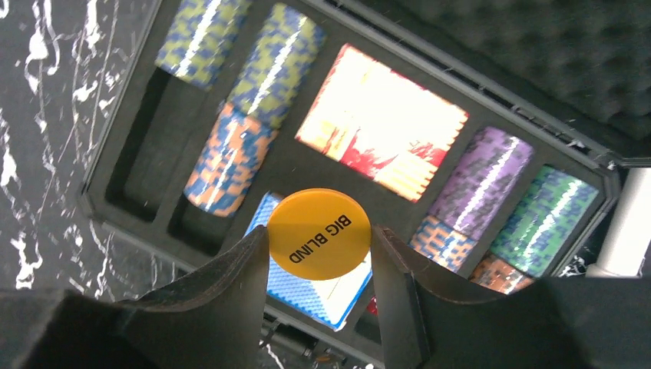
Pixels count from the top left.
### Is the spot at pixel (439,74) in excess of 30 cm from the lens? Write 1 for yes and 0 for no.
0

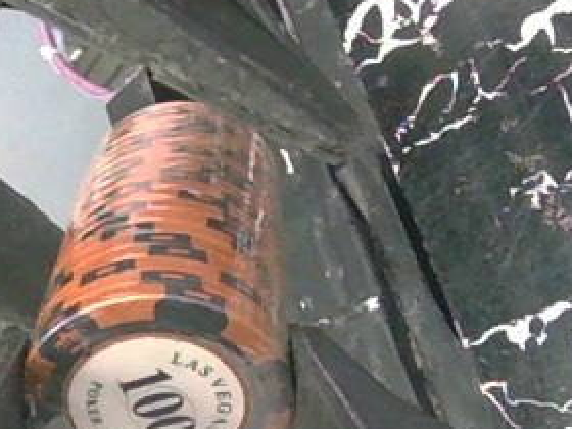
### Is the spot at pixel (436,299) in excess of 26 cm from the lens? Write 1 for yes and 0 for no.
1

